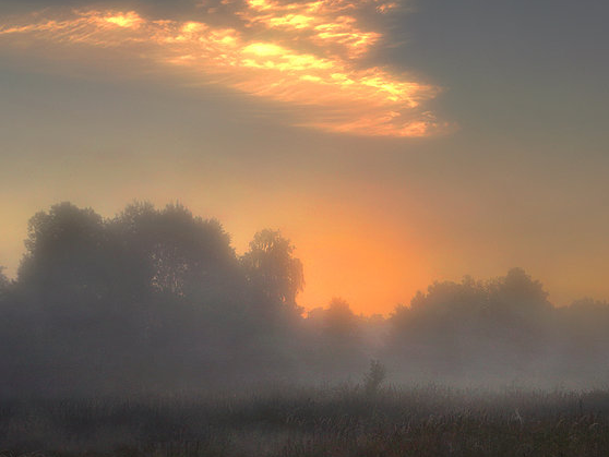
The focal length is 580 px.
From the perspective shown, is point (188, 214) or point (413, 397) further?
point (188, 214)

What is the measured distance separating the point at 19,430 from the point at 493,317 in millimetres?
44230

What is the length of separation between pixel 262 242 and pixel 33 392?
1923 centimetres

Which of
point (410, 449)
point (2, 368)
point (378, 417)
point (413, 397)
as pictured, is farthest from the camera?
point (2, 368)

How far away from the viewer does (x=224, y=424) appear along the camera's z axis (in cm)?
1473

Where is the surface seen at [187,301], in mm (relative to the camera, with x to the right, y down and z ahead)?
(-7170, 4647, 36966)

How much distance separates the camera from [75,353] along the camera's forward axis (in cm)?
3079

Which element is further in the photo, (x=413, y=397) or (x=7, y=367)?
(x=7, y=367)

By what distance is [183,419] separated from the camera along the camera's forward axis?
15499mm

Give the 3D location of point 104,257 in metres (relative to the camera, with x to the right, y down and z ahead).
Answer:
(-11.30, 1.82, 34.87)

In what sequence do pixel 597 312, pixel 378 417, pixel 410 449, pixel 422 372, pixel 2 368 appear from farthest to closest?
1. pixel 597 312
2. pixel 422 372
3. pixel 2 368
4. pixel 378 417
5. pixel 410 449

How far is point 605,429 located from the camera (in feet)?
33.8

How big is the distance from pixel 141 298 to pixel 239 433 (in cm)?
2360

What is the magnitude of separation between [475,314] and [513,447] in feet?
144

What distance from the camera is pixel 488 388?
28.5 m

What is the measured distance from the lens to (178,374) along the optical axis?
34.1 metres

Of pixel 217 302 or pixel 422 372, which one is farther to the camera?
pixel 422 372

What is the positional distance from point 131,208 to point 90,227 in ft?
12.3

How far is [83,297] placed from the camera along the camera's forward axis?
3322 centimetres

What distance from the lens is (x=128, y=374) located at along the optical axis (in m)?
32.3

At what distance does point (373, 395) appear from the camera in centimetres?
1832

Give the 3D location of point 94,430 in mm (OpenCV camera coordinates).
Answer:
(-5159, 5040, 14701)

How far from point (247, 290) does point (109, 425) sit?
80.3ft
